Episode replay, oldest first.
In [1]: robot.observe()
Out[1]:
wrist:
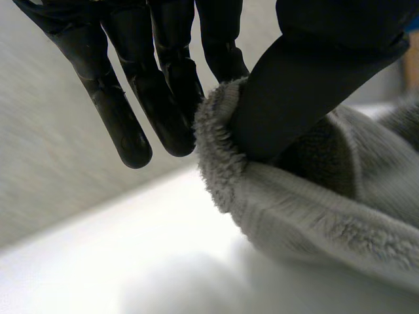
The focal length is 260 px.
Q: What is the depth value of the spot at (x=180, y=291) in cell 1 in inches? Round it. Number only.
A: 11
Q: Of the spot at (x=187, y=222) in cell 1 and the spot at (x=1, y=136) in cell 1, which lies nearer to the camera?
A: spot at (x=187, y=222) in cell 1
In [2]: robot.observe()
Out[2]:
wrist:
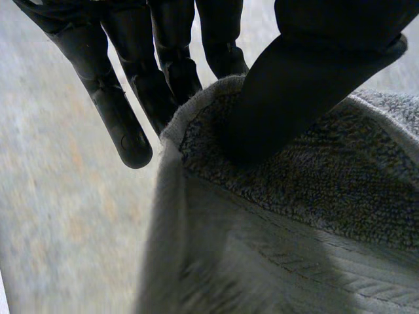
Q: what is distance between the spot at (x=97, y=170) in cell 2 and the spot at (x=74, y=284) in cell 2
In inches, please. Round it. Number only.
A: 11
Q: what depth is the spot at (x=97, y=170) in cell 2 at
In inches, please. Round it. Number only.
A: 27
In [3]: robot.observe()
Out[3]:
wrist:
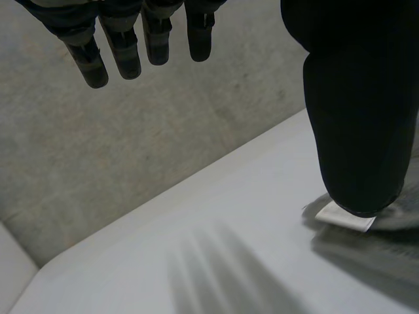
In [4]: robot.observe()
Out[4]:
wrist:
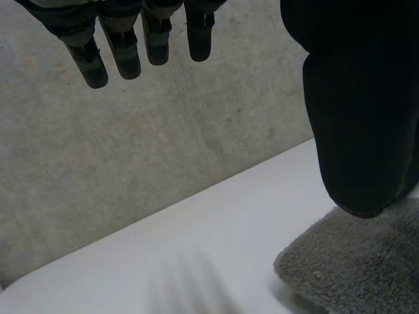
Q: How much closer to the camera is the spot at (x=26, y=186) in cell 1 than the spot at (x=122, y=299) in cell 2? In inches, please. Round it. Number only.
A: 4
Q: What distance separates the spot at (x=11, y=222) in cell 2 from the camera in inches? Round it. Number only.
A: 24
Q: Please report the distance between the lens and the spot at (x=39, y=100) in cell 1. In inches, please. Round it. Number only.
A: 20
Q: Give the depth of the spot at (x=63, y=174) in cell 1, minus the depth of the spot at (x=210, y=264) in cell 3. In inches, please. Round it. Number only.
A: 7
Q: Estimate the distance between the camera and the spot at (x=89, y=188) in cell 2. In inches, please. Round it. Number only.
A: 26
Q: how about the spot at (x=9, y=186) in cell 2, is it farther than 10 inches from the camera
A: yes
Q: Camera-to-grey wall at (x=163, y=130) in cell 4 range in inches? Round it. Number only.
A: 26
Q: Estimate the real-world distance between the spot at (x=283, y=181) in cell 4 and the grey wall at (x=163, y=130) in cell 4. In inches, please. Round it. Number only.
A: 13
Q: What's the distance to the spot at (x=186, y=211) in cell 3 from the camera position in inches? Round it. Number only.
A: 21
